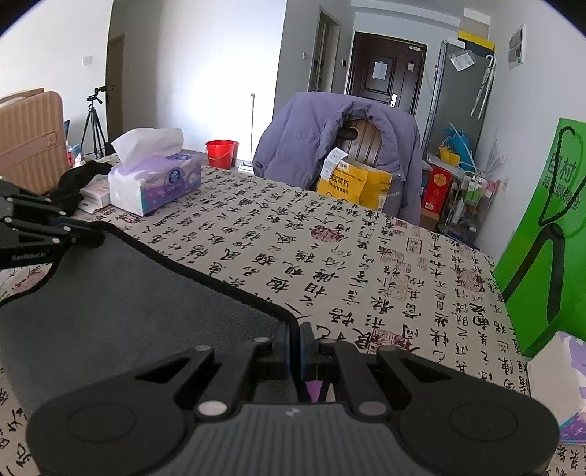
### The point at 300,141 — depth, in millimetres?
about 824 millimetres

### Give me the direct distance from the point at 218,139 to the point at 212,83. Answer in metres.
about 0.69 metres

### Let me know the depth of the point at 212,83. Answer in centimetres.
about 244 centimetres

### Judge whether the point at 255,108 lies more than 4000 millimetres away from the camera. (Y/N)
N

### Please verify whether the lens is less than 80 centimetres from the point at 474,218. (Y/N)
N

